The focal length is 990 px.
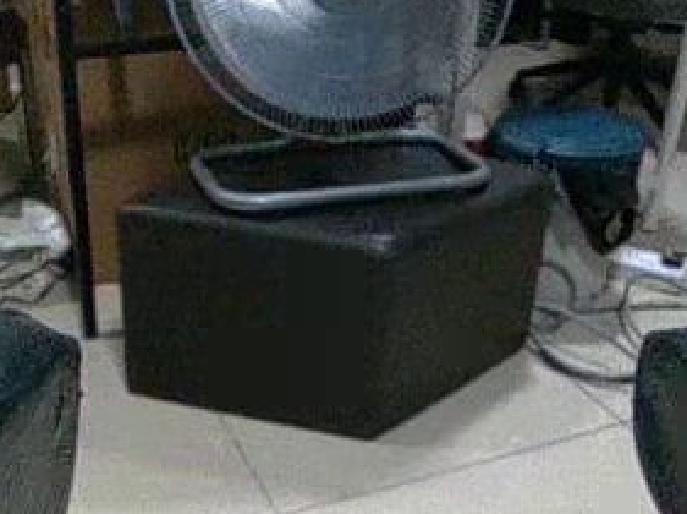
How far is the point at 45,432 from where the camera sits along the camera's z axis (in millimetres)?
87

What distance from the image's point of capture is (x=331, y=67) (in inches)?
48.37

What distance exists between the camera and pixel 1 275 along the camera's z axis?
153.3 cm

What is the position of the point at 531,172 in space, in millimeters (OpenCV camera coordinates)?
(255, -114, 1378)

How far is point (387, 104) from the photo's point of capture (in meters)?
1.25

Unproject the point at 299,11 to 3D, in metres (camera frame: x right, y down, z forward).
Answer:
(-0.055, -0.296, 1.208)

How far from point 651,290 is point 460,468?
0.58m

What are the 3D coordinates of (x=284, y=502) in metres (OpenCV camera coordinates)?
(-0.072, 0.296, 1.189)

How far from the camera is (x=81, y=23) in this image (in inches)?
53.54

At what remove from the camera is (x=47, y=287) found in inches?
62.25

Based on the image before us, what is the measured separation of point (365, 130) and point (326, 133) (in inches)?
2.06

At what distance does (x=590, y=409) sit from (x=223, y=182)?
0.59m

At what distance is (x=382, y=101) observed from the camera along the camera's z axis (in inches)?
49.23

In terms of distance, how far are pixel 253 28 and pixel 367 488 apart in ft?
1.89

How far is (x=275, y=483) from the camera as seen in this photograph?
4.001ft

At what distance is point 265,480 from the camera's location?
1.22 meters
